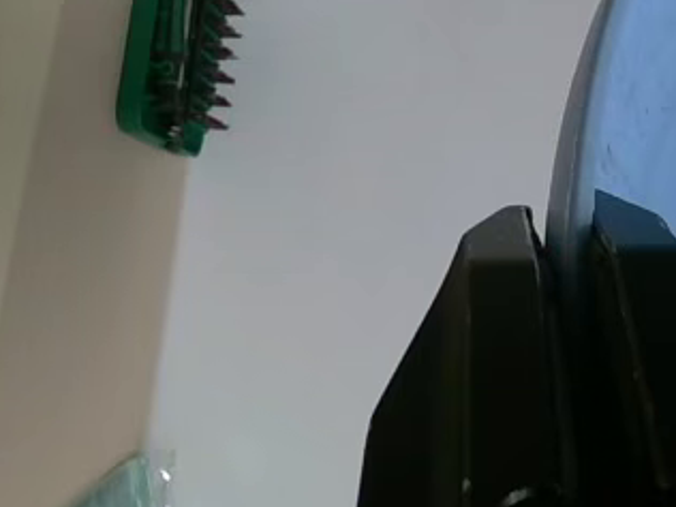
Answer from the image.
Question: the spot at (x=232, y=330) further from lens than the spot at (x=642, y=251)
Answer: Yep

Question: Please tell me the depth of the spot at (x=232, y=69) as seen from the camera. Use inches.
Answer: Its depth is about 23in.

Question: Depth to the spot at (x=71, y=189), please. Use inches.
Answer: Roughly 17in.

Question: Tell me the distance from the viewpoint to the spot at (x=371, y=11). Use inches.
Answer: The camera is 23in from the spot at (x=371, y=11).

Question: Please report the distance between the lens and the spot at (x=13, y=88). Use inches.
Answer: The depth is 15in.

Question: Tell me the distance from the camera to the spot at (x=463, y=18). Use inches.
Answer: About 23in.

